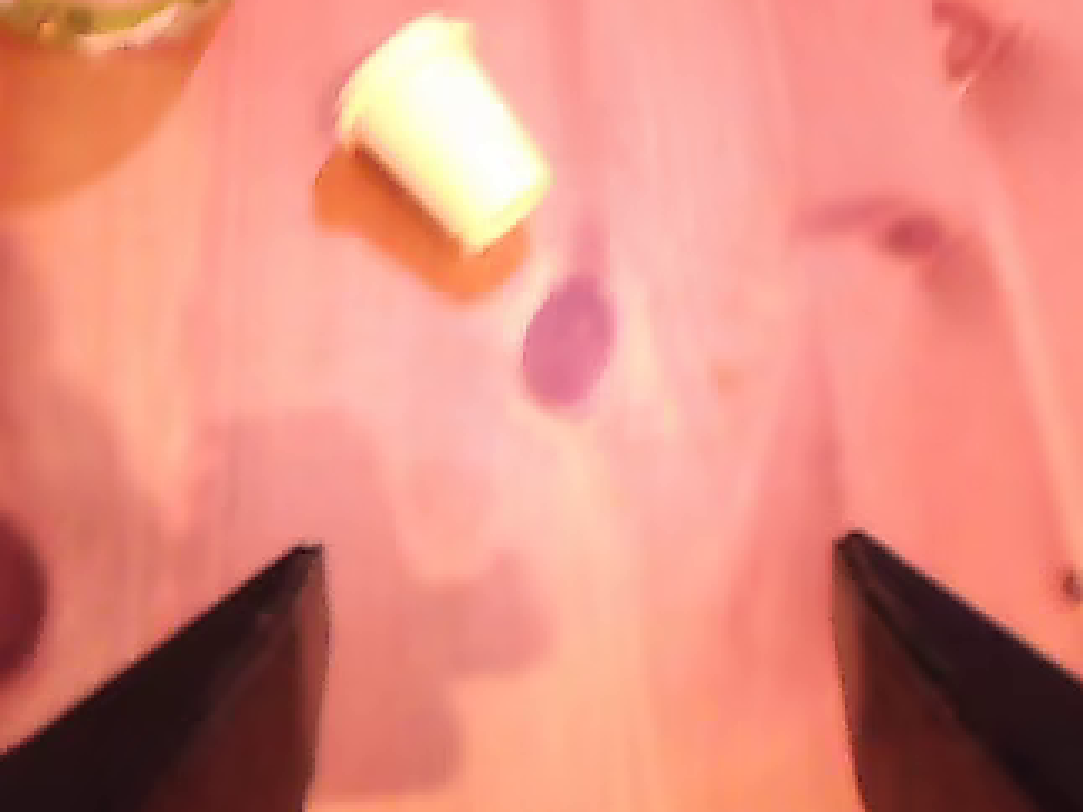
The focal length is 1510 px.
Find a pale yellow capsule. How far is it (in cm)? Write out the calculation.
Position in the image: (444, 135)
Edge pixels: (373, 52), (532, 210)
Size in pixels = √((532 − 373)² + (210 − 52)²) = 224 px
Physical size ≈ 4.8 cm
Depth = focal length × physical size / size in pixels = 1510 × 4.8 / 224 = 32.4 cm
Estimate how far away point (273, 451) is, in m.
0.299
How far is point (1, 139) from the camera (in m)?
0.328
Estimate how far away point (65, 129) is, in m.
0.332
